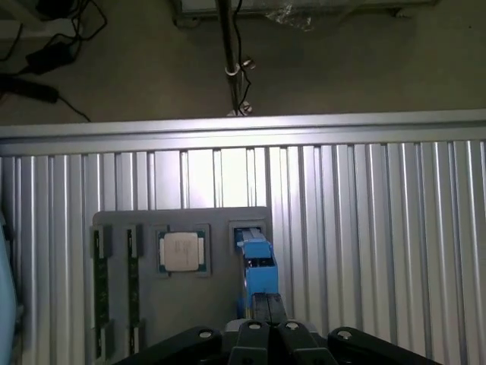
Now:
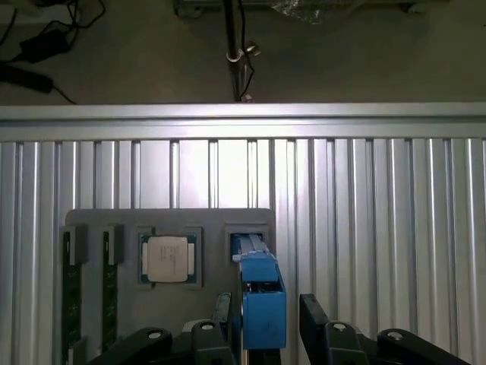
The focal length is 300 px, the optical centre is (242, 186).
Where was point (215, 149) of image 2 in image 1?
[218, 157]
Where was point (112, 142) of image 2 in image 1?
[130, 153]
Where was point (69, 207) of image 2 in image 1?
[95, 209]
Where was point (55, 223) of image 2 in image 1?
[84, 224]
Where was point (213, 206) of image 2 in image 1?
[218, 206]
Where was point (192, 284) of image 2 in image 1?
[203, 272]
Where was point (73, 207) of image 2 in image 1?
[98, 210]
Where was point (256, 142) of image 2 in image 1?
[253, 150]
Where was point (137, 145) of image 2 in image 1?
[151, 155]
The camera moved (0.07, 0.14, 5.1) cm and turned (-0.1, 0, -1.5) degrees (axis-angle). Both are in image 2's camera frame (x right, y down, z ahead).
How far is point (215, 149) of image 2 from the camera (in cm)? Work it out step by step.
Same point in image 1: (218, 157)
Lens distortion: small
Without the rotation = (218, 157) rotated by (0.1, 0, 1.5) degrees = (219, 156)
Parallax in y = 156 - 149 = 7 px, too small to triangulate
Estimated depth ≈ 30.5 cm
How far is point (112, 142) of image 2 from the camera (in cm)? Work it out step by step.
Same point in image 1: (130, 153)
Lens distortion: small
Without the rotation = (130, 153) rotated by (0.1, 0, 1.5) degrees = (131, 150)
Parallax in x = 131 - 112 = 19 px
Pixels from centre = 131 - 242 = -111 px
Depth = (focal length * move right - pixels from centre * move ahead) / parallax = (300 * 0.07 - (-111) * 5.1) / 19 = (21 - (-566.1)) / 19 = 587.1 / 19 = 30.9 cm
